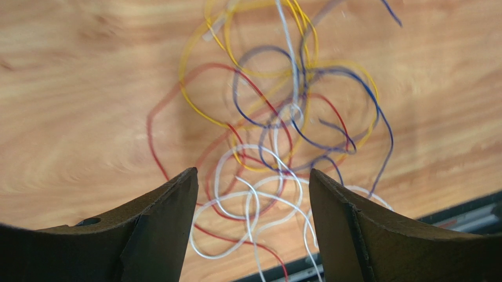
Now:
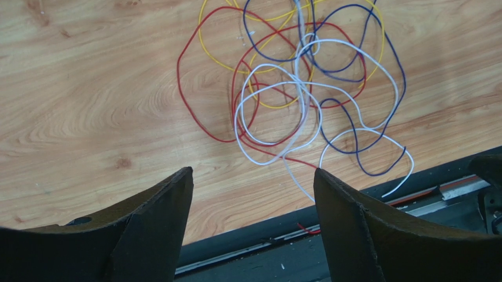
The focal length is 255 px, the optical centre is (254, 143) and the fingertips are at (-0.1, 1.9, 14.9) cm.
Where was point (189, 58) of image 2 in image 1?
[171, 105]
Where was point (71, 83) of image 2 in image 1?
[13, 128]
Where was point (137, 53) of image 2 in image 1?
[106, 95]
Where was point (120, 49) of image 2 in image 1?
[84, 89]
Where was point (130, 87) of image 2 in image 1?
[96, 135]
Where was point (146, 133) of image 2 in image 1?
[114, 189]
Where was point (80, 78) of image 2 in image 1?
[27, 122]
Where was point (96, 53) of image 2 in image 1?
[51, 93]
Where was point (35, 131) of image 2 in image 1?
out of view
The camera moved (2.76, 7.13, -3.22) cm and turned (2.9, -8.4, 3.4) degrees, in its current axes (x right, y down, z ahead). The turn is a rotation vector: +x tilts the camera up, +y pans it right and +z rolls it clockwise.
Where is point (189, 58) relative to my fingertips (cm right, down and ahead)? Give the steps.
In image 1: (171, 105)
Lens distortion: small
Without the rotation = (171, 105) rotated by (-2.9, 8.4, -3.4) degrees = (209, 123)
Parallax in y = 123 − 58 = 65 px
Pixels from centre = 123 − 143 = -20 px
Depth = (focal length × move down − pixels from centre × move ahead) / parallax = (255 × 7.13 − (-20) × (-3.22)) / 65 = (1818.15 − 64.4) / 65 = 1753.75 / 65 = 27.0 cm
Right of the camera = (x − centre x) × depth / focal length = (189 − 254) × 27.0 / 255 = -6.9 cm
Down from the camera = (y − centre y) × depth / focal length = (58 − 143) × 27.0 / 255 = -9.0 cm
Offset = (right, down, depth) − fingertips = (-6.9, -9.0, 27.0) − (-0.1, 1.9, 14.9) = (-6.8, -10.9, 12.1) cm
Is that point where the fingertips would close? no
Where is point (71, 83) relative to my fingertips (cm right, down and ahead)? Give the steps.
In image 1: (13, 128)
Lens distortion: small
Without the rotation = (13, 128) rotated by (-2.9, 8.4, -3.4) degrees = (76, 154)
Parallax in y = 154 − 83 = 71 px
Pixels from centre = 154 − 143 = 11 px
Depth = (focal length × move down − pixels from centre × move ahead) / parallax = (255 × 7.13 − 11 × (-3.22)) / 71 = (1818.15 − (-35.42)) / 71 = 1853.57 / 71 = 26.1 cm
Right of the camera ≈ -18.9 cm
Down from the camera ≈ -6.2 cm
Offset = (right, down, depth) − fingertips = (-18.9, -6.2, 26.1) − (-0.1, 1.9, 14.9) = (-18.8, -8.1, 11.2) cm
Is that point where the fingertips would close? no
